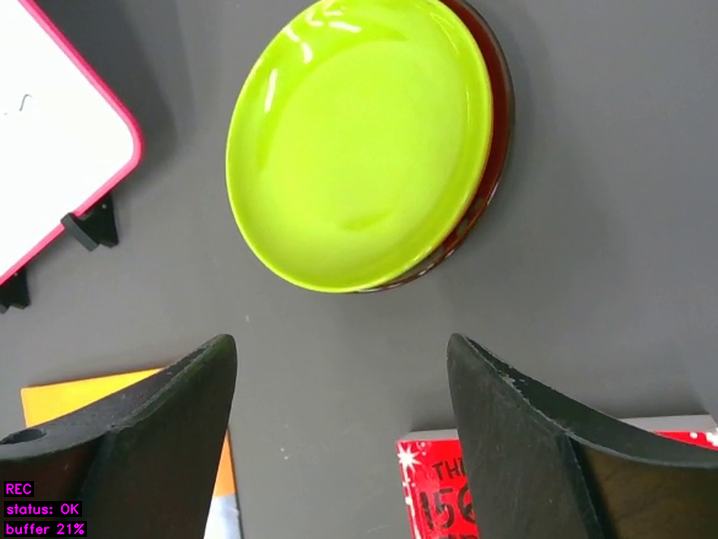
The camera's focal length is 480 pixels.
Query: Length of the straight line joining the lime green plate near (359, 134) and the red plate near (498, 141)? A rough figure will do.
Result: My estimate is 0.07 meters.
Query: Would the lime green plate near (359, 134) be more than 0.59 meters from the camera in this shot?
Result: nope
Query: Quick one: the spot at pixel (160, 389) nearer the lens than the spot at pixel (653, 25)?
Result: yep
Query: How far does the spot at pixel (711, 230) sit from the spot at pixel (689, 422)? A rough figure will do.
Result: Just about 0.07 meters.
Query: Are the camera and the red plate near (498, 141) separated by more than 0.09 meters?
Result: yep
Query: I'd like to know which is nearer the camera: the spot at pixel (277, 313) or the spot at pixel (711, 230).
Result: The spot at pixel (711, 230), I think.
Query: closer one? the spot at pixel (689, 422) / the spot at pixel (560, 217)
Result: Pretty sure it's the spot at pixel (689, 422).
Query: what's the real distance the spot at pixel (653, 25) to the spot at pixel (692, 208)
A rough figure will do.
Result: It's about 0.08 meters.
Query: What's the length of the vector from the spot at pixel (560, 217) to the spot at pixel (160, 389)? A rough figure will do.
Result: Estimated: 0.18 meters.
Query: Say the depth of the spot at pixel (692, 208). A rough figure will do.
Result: Around 0.19 meters.
